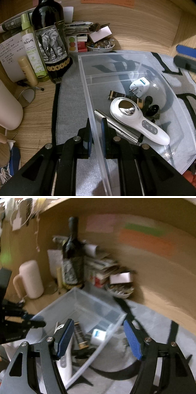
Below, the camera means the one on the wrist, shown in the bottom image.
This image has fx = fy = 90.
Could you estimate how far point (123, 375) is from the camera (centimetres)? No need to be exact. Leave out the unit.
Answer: 15
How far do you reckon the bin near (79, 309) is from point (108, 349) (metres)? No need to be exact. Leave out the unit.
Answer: 0.15
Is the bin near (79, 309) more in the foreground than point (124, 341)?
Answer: No
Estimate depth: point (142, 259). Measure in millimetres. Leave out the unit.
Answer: 298
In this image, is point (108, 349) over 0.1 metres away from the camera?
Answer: Yes
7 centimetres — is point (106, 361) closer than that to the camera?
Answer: No
